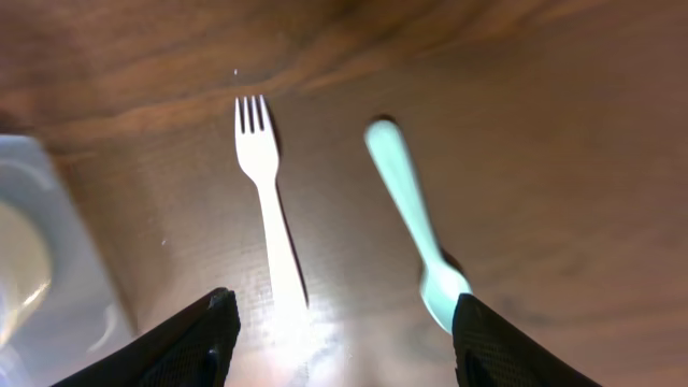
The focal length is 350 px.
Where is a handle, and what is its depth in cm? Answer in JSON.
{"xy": [385, 143], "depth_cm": 22.3}
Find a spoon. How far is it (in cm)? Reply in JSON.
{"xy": [443, 283], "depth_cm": 24.3}
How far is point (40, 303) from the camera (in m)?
0.244
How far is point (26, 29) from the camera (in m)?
0.209
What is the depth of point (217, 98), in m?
0.221
